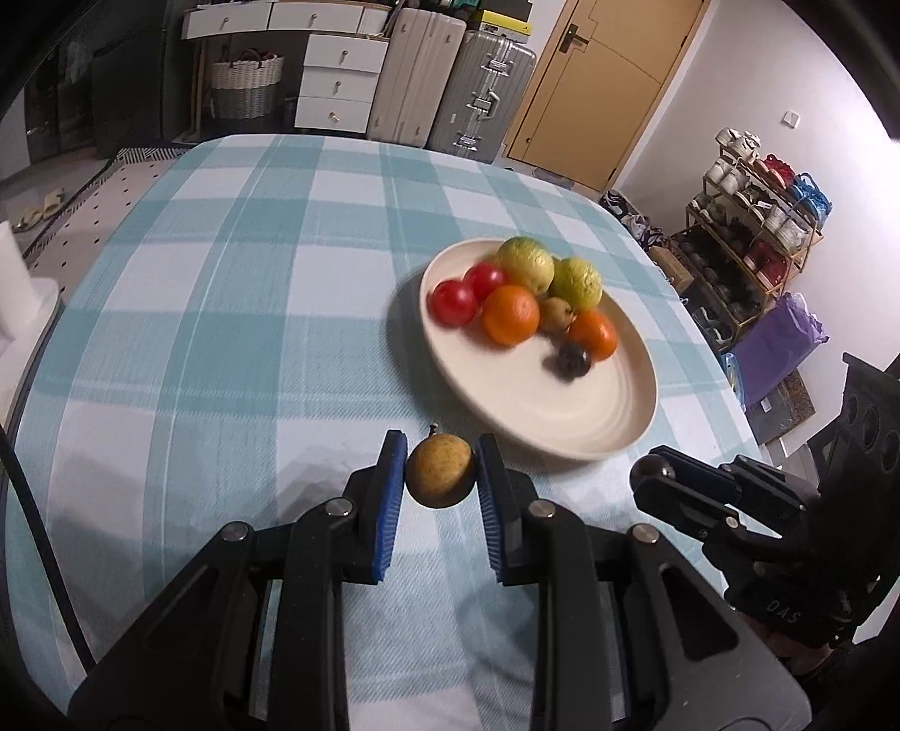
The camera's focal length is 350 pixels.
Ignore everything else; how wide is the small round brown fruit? 24 millimetres
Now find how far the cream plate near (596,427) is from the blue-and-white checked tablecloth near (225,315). 260 millimetres
